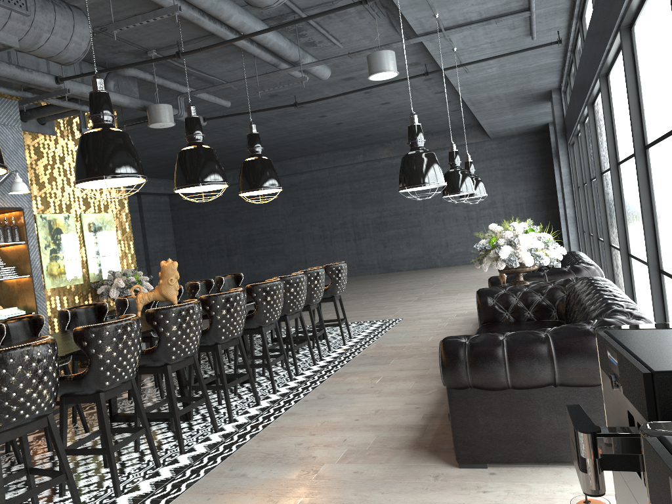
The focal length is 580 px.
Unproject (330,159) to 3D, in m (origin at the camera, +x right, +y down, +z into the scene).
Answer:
(-0.19, -2.97, 19.89)

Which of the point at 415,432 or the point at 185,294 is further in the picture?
the point at 185,294

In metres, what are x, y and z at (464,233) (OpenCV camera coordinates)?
(4.14, -0.41, 18.70)

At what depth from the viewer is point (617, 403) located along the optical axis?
37.2 inches

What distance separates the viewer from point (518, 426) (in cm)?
331

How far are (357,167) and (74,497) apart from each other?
673 inches

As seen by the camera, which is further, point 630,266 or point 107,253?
point 107,253

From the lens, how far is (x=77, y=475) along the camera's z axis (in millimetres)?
4125

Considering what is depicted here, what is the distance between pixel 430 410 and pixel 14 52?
6.37 metres

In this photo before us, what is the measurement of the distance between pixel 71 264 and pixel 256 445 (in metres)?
5.72

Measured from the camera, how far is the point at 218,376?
5.48 metres

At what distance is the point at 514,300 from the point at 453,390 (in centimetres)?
211

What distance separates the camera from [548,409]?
3.26 m

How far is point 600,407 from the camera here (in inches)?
125

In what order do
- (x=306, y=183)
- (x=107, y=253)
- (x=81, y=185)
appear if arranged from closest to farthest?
(x=81, y=185)
(x=107, y=253)
(x=306, y=183)

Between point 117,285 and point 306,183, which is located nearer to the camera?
point 117,285

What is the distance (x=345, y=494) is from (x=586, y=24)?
19.9 feet

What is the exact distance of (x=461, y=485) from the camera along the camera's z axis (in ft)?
10.5

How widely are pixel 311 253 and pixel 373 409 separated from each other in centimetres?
1582

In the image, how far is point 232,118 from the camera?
508 inches

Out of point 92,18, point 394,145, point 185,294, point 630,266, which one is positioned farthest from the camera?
point 185,294

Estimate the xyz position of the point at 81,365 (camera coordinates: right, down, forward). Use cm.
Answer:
(-377, 177, 860)

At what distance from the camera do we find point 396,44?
7.36 metres
